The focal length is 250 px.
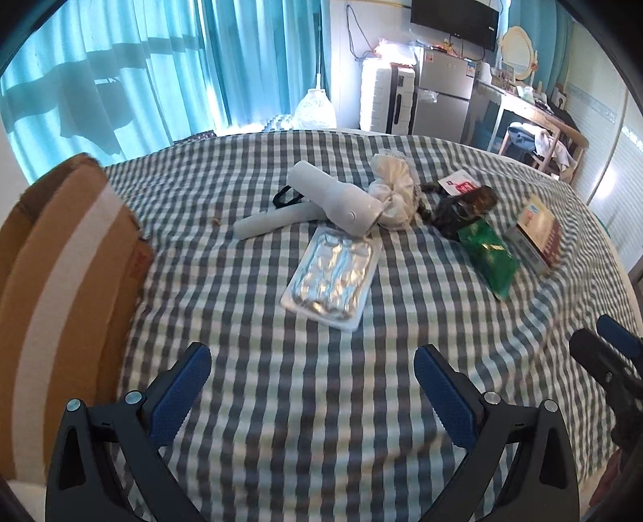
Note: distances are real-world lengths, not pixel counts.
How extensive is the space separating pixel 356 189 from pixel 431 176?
147 mm

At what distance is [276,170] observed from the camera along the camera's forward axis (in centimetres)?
30.5

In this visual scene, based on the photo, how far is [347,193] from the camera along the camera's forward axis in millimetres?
221

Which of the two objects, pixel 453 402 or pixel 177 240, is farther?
pixel 177 240

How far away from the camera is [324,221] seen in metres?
0.258

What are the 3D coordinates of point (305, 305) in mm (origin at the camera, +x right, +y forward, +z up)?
(-6, 210, -26)

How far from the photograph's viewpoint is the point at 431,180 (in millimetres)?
289

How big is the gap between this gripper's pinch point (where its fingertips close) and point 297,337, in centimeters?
6.9

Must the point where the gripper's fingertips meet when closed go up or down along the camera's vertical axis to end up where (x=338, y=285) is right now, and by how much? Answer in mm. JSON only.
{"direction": "up", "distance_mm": 26}

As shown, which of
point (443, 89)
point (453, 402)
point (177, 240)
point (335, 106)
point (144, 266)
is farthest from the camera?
point (335, 106)

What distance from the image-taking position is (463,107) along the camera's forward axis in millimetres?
1129

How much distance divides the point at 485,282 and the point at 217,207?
1.014ft

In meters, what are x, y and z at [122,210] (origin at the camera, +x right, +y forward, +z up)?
(-0.184, 0.182, 0.062)

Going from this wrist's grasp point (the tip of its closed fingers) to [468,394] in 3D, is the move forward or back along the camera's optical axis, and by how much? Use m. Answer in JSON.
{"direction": "back", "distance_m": 0.065}

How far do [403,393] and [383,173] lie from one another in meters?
0.220

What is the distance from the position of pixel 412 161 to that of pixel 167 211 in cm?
33.9

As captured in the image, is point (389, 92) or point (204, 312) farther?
point (389, 92)

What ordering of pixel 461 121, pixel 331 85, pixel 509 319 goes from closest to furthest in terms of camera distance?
pixel 509 319 < pixel 461 121 < pixel 331 85

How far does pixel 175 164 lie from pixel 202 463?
0.396 metres

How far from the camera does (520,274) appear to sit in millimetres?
212

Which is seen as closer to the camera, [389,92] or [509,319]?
[509,319]

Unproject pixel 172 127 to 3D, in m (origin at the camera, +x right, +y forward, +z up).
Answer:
(-0.890, 1.187, 0.937)

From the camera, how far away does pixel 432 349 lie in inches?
3.81

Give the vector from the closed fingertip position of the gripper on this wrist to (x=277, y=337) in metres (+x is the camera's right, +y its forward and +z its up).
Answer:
(-0.028, 0.066, -0.016)

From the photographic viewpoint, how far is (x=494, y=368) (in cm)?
15.8

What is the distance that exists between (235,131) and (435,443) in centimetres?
214.6

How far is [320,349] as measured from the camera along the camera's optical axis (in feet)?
0.623
